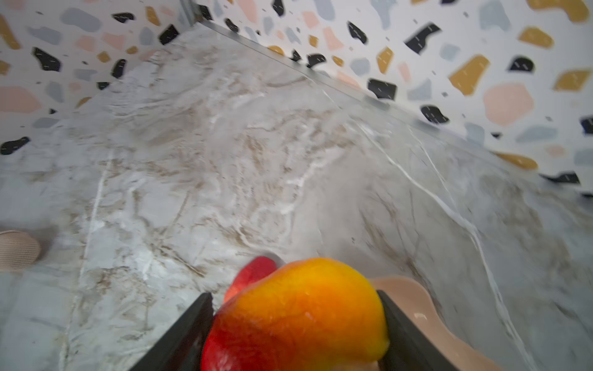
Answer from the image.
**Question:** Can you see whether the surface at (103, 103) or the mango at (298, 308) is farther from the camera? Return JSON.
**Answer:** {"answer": "surface at (103, 103)"}

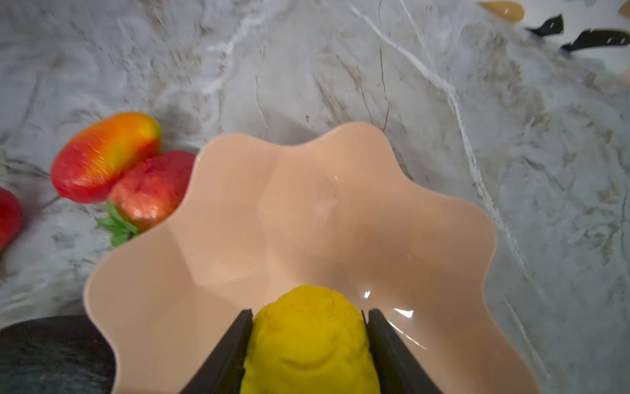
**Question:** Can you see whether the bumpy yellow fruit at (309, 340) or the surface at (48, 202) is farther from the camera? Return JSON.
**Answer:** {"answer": "surface at (48, 202)"}

